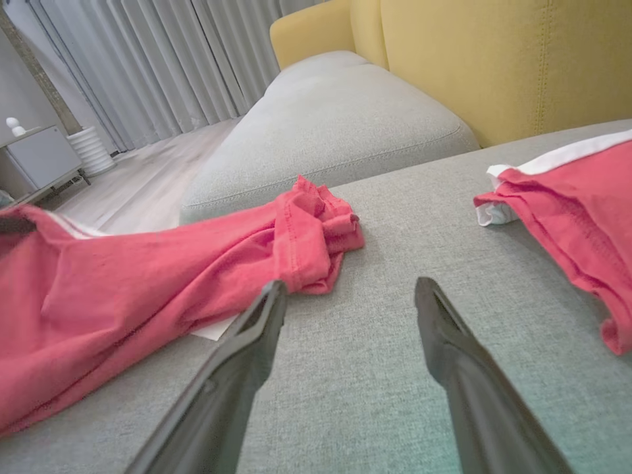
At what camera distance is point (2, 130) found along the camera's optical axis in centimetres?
252.5

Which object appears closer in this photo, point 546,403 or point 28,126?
point 546,403

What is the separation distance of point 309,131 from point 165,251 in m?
0.46

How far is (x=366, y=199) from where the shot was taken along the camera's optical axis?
0.30m

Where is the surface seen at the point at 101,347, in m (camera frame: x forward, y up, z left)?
(0.187, -0.062, 0.120)

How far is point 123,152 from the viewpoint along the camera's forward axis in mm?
3648

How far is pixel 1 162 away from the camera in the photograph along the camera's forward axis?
2.22m

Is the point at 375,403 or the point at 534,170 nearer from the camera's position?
the point at 375,403

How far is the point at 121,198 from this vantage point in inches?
83.62

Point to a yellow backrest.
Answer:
(550, 60)

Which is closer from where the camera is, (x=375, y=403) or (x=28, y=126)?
(x=375, y=403)

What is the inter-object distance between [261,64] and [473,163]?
3.45m

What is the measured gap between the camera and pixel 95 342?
0.19m

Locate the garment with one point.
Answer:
(122, 284)

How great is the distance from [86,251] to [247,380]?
0.787 ft

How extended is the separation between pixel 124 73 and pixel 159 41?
1.548ft

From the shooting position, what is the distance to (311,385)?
150mm

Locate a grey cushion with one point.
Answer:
(332, 112)

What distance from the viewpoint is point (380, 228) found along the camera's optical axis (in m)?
0.25

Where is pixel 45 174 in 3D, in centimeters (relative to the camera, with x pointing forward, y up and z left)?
(238.9, 42.3, 185.0)
